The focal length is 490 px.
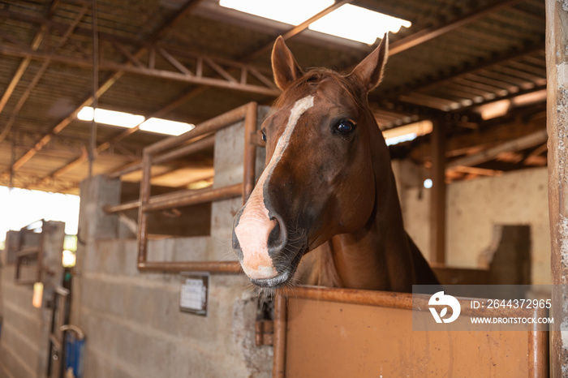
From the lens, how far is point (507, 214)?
29.9 feet

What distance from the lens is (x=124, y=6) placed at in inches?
241

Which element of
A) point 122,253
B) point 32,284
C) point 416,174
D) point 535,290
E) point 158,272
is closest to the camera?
point 158,272

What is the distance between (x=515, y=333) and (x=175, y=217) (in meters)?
4.01

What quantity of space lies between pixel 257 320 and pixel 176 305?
84cm

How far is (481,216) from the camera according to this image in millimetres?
9664

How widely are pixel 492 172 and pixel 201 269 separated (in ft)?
35.7

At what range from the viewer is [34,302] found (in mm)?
5828

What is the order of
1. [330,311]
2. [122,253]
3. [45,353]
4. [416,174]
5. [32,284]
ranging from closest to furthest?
[330,311], [122,253], [45,353], [32,284], [416,174]

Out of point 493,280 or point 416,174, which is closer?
point 493,280

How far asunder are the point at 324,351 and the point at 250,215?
730 mm

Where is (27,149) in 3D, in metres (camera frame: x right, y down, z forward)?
(-7.37, -1.13, 14.21)

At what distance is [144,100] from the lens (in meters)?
9.90

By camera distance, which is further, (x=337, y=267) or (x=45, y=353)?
(x=45, y=353)

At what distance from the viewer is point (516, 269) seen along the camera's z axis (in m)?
7.55

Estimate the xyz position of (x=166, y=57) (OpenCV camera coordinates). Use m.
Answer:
(-1.72, -1.93, 7.23)

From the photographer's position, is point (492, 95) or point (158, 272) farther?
point (492, 95)

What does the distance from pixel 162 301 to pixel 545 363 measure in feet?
7.50

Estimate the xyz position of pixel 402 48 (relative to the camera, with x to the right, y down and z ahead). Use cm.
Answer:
(157, -186, 651)

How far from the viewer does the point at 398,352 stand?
149 cm

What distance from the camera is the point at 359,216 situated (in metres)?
1.72

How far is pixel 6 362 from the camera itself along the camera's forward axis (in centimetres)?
766

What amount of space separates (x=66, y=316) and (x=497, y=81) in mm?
6978
